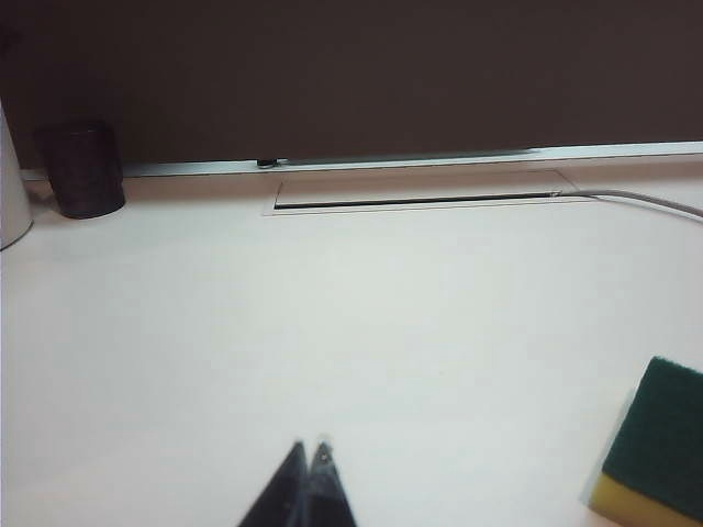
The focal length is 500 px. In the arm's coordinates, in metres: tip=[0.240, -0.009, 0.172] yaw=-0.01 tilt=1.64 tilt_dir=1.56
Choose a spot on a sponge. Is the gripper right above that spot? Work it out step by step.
Sponge: at (650, 453)
Going straight down, the gripper lands: below the image
Offset right in the image ≈ 0.149 m
Offset up in the image ≈ 0.116 m
Image right, in the arm's axes = (cos(yaw), sin(yaw)) = (cos(-0.01), sin(-0.01)) = (1.000, -0.010)
Image up, in the arm's axes = (-sin(yaw), cos(yaw)) = (0.010, 1.000)
Move = offset right * image right + offset up * image up = 0.149 * (1.000, -0.010) + 0.116 * (0.010, 1.000) = (0.150, 0.115) m
New position = tip + move = (0.240, -0.009) + (0.150, 0.115) = (0.390, 0.106) m
Distance to move = sqrt(0.150^2 + 0.115^2) = 0.189 m
Lined up (within 0.02 m)? 0.189 >= 0.02, so no
